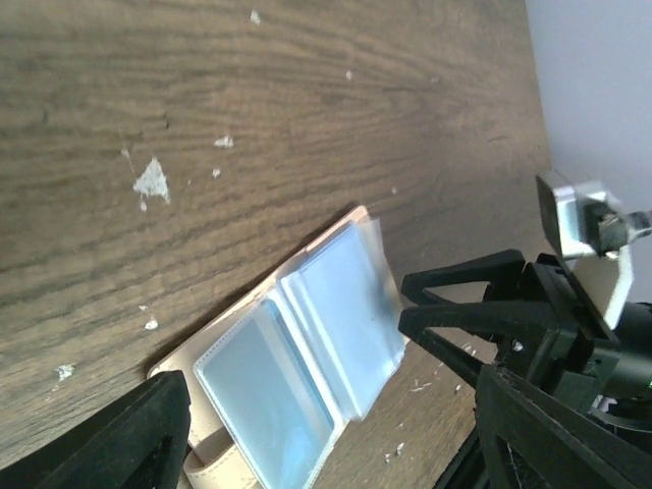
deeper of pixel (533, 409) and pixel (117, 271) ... Pixel (117, 271).
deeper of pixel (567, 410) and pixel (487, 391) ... Pixel (487, 391).
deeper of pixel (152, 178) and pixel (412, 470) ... Pixel (412, 470).
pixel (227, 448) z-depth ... 16.6 cm.
